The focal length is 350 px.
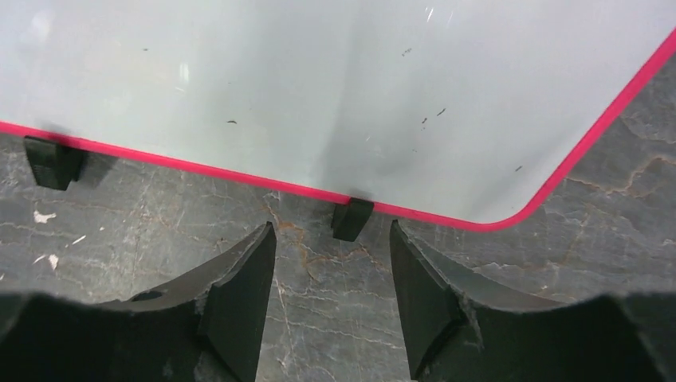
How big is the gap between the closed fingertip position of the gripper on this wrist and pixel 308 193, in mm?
39

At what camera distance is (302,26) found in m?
0.130

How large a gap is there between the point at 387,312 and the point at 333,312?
0.034 meters

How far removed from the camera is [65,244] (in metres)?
0.190

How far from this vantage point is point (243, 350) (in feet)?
0.308

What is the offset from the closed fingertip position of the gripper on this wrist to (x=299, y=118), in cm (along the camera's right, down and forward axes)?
(-1.5, -5.0, 0.5)

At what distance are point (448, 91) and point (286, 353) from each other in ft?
0.564

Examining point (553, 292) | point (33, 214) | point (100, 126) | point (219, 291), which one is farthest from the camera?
point (553, 292)

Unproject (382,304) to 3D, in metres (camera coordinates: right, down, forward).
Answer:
(0.029, 0.071, 0.216)

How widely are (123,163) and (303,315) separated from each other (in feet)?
0.449

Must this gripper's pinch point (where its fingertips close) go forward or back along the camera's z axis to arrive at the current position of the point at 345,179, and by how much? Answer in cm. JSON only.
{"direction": "forward", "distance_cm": 2.6}

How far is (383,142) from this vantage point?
0.161 meters

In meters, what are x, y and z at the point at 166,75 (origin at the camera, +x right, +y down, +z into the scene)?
(-0.072, -0.049, 0.145)

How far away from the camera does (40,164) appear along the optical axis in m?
0.164

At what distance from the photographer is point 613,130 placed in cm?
24.0

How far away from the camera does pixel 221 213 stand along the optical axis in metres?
0.202

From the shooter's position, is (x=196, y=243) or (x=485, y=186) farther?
(x=196, y=243)

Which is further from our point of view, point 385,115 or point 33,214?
point 33,214

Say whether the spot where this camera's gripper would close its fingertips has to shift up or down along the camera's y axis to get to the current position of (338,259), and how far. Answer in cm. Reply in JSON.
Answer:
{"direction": "down", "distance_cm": 2.5}

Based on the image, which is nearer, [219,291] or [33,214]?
[219,291]

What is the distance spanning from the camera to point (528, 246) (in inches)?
9.08

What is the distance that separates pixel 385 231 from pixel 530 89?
112 mm

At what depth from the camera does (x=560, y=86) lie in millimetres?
141

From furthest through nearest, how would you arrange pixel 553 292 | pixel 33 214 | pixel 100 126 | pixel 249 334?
1. pixel 553 292
2. pixel 33 214
3. pixel 100 126
4. pixel 249 334

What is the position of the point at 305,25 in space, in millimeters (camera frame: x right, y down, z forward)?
(-12, -63, 130)

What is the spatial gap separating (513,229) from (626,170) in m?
0.096

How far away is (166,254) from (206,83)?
0.106m
